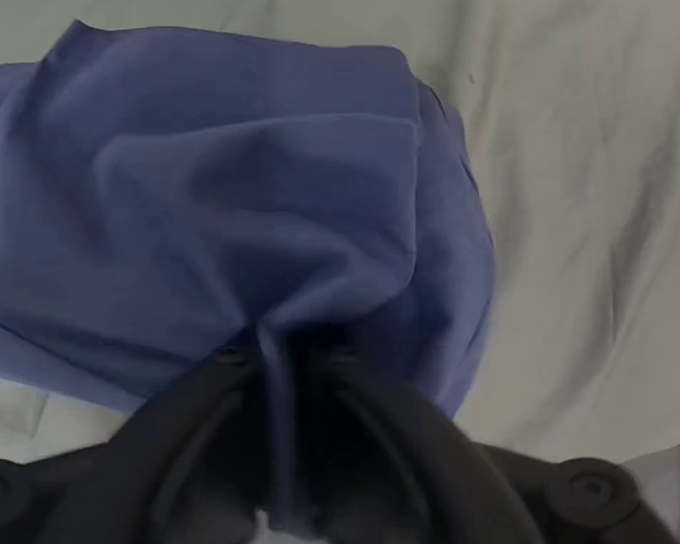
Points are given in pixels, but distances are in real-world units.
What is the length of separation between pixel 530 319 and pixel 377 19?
162mm

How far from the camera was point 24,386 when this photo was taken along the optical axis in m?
0.14

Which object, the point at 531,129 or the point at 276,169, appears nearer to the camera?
the point at 276,169

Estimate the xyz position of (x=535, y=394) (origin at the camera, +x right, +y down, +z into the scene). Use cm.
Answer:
(7.9, 5.3, 15.3)

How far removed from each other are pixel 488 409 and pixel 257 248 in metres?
0.11

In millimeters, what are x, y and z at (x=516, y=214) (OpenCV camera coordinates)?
(77, -21, 165)

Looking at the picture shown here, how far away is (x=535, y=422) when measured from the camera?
15.1 centimetres

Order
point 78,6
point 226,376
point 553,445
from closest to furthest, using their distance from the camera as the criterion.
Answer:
point 226,376 < point 553,445 < point 78,6

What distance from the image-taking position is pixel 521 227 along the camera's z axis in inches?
6.48

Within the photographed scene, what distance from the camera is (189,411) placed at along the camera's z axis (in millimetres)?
71

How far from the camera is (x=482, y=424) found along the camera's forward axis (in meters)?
0.15

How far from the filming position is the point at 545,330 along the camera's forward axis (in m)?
0.16

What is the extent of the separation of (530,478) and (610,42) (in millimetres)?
258

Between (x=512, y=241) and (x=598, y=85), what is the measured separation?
0.12 metres

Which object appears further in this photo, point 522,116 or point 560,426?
point 522,116

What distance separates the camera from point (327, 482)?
9.0 centimetres

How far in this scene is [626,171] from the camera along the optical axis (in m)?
0.17

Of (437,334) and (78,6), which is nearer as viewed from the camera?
(437,334)

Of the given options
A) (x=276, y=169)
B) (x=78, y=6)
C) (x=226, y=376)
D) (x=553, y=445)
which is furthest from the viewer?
(x=78, y=6)

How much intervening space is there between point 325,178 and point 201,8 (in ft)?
0.45

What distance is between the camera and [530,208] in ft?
0.55

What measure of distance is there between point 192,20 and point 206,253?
0.453ft

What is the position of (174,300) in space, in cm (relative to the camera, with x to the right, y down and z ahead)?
(-5.4, 1.1, 12.8)
